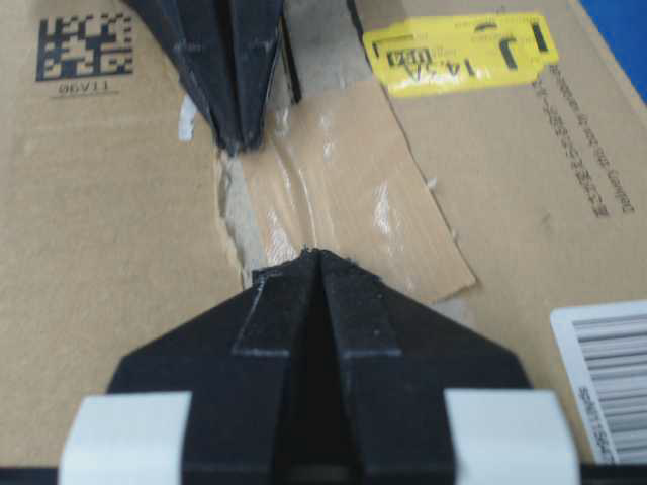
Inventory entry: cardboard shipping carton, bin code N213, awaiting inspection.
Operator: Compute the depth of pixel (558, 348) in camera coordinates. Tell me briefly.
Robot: Looks like 0.158 meters.
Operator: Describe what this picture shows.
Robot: Black gripper fingers are over a cardboard box that has a tan patch, a yellow label and a white barcode label on it.
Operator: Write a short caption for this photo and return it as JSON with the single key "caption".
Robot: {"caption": "Black gripper fingers over a labelled cardboard box"}
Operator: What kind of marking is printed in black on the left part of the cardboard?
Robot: It is a square-patterned 2D barcode with a short line of characters beneath it.
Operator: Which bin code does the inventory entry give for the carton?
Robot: The bin code given for the carton is N213.
